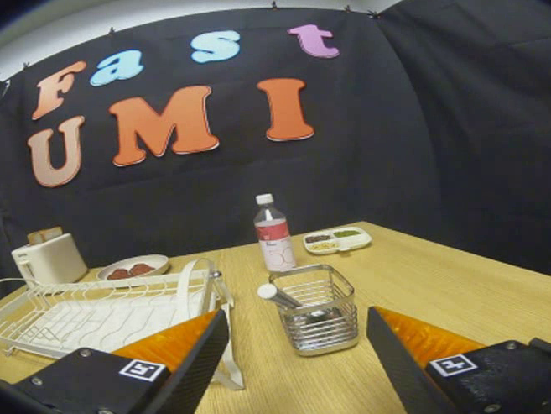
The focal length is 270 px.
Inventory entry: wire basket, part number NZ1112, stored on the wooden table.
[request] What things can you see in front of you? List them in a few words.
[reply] Dish rack, wire basket, bottle, toaster, plates of food, wall letters
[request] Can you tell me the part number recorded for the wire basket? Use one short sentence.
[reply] The wire basket's part number is NZ1112.
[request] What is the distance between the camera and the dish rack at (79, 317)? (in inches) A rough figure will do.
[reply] 15 inches.
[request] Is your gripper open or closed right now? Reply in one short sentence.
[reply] My gripper is open.
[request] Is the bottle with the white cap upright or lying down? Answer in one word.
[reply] Upright
